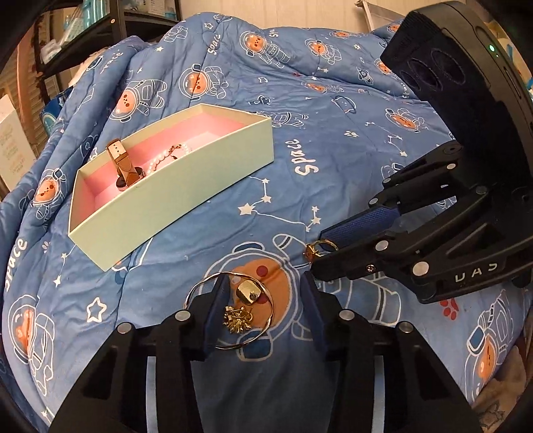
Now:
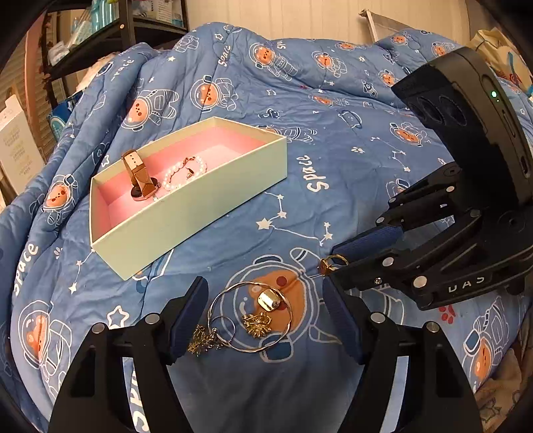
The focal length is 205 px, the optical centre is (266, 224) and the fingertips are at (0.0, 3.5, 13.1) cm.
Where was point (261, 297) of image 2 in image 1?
[240, 288]
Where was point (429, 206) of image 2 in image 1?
[428, 184]
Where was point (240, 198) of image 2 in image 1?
[222, 183]
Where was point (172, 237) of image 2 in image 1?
[151, 225]
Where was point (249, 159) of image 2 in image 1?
[231, 141]
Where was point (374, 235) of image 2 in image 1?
[367, 217]
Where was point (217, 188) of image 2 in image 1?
[198, 172]
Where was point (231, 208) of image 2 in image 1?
[213, 193]
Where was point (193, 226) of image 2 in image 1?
[173, 213]
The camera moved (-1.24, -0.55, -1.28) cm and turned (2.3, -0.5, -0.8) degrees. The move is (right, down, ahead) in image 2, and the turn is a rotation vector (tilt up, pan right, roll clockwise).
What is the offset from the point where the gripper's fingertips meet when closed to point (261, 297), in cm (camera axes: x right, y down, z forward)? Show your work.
In image 1: (240, 288)
Lens distortion: too large to triangulate
Estimated depth ≈ 13.1 cm
Right of the camera ≈ -0.3 cm
Down from the camera ≈ 4.9 cm
Offset = (right, down, depth) - fingertips = (-0.3, 4.9, 13.1) - (0.0, 3.5, 13.1) = (-0.3, 1.4, 0.0) cm
Between the fingers? maybe
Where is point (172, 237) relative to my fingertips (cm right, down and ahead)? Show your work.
In image 1: (151, 225)
Lens distortion: too large to triangulate
Estimated depth ≈ 15.8 cm
Right of the camera ≈ -7.9 cm
Down from the camera ≈ 1.1 cm
Offset = (right, down, depth) - fingertips = (-7.9, 1.1, 15.8) - (0.0, 3.5, 13.1) = (-7.9, -2.4, 2.7) cm
Between the fingers? no
